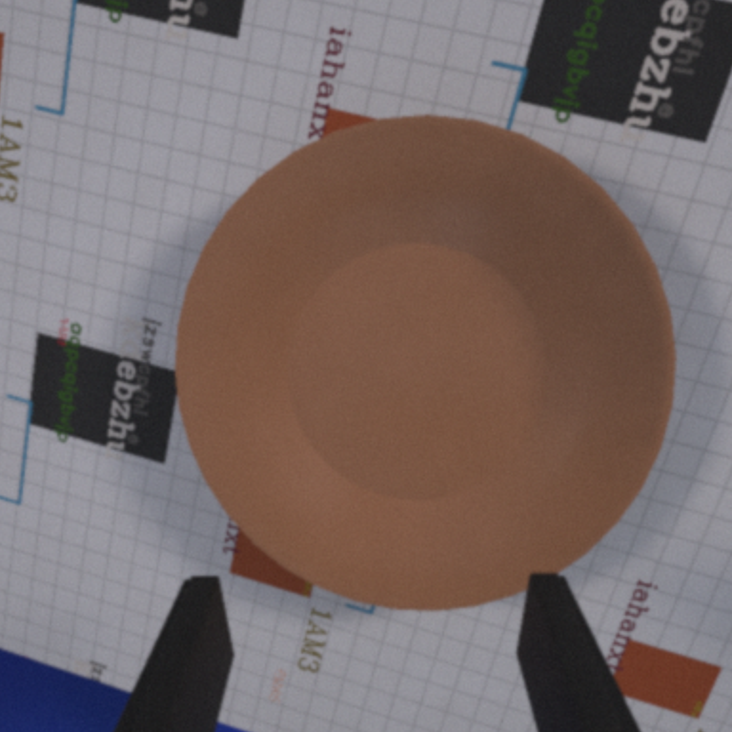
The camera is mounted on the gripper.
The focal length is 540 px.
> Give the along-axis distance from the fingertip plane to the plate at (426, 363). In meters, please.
Roughly 0.118 m
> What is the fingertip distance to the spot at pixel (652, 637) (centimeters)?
Roughly 17.4 cm
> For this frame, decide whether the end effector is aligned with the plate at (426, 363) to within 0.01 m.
No
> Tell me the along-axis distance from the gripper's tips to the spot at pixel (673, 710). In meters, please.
Roughly 0.062 m
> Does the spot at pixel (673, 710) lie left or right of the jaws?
Right
